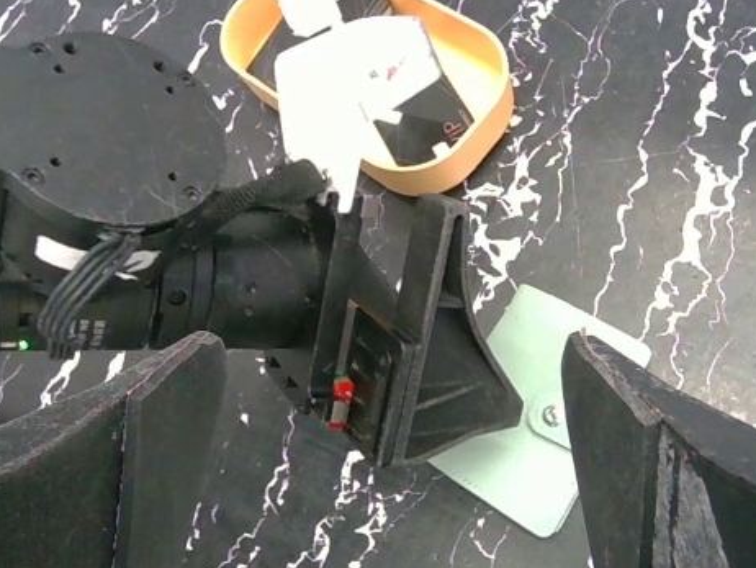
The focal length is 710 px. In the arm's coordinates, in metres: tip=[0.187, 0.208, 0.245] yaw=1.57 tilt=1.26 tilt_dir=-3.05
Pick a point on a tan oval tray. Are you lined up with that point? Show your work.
Tan oval tray: pixel (470, 53)
Going straight down, the gripper lands at: (535, 462)
Offset right in the image: about -0.020 m
Offset up in the image: about 0.238 m
Image right, in the arm's axes = (cos(yaw), sin(yaw)) = (cos(1.57), sin(1.57)) = (0.001, 1.000)
Image up, in the arm's axes = (-sin(yaw), cos(yaw)) = (-1.000, 0.001)
Move = offset right * image right + offset up * image up = -0.020 * (0.001, 1.000) + 0.238 * (-1.000, 0.001) = (-0.238, -0.020) m
Target = tip + move = (0.187, 0.208) + (-0.238, -0.020) = (-0.051, 0.188) m
Distance to move = sqrt((-0.238)^2 + (-0.020)^2) = 0.239 m
Lined up (within 0.02 m)? 0.239 >= 0.02, so no
